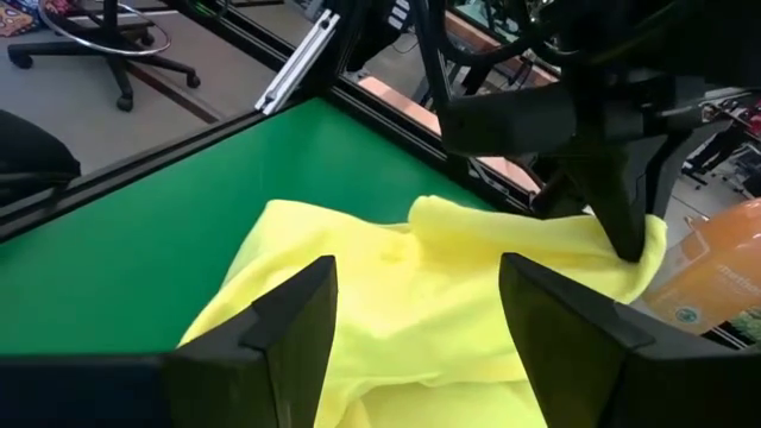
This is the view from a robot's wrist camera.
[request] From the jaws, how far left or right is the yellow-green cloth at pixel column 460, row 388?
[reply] right by 0.046 m
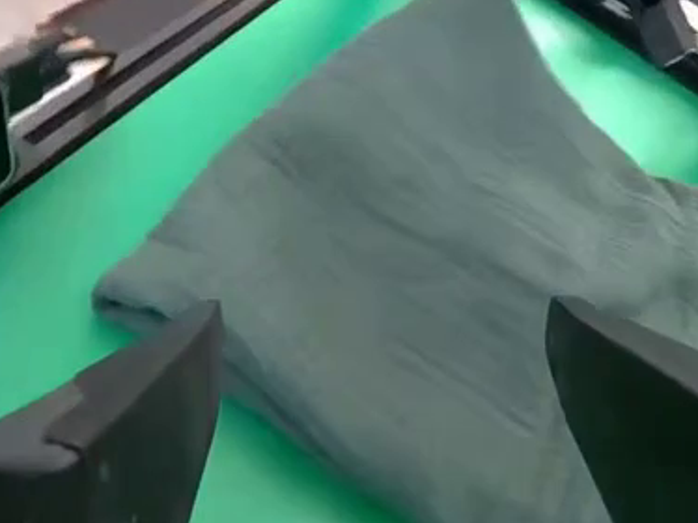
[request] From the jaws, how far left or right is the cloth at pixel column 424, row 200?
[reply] right by 0.028 m
